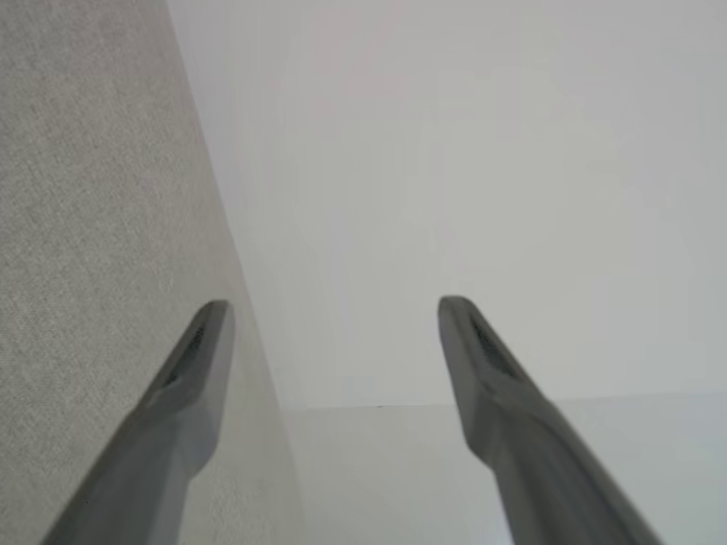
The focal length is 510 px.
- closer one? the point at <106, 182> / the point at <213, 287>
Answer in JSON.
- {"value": "point at <106, 182>"}
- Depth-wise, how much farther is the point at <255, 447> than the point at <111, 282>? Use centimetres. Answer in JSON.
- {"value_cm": 18.4}
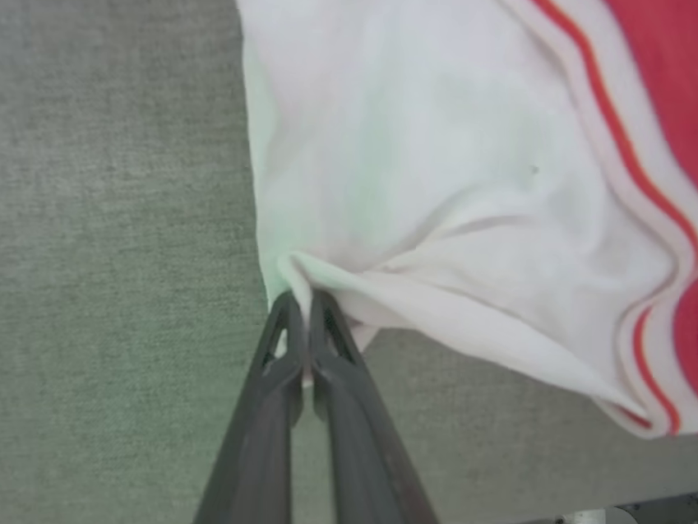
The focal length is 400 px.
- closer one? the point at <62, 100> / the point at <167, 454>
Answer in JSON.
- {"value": "point at <62, 100>"}
